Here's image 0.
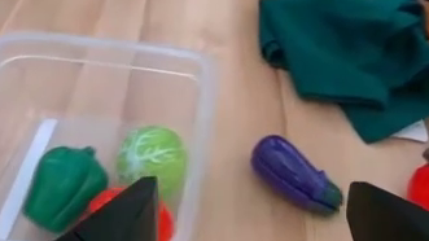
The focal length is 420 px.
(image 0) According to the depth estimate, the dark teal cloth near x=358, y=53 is 407 mm from the camera.
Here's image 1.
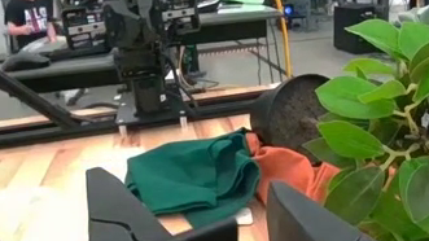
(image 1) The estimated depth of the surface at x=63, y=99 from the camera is 1068 mm.
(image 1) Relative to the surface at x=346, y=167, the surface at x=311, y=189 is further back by 151 mm.
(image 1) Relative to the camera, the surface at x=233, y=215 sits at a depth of 83 mm.
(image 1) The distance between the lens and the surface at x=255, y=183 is 462 mm.
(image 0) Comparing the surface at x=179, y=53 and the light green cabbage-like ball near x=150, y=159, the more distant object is the surface at x=179, y=53.
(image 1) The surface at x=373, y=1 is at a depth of 4489 mm.
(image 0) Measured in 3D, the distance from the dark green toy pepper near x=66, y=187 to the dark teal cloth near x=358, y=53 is 292 mm.
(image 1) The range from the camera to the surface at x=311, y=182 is 435 mm.
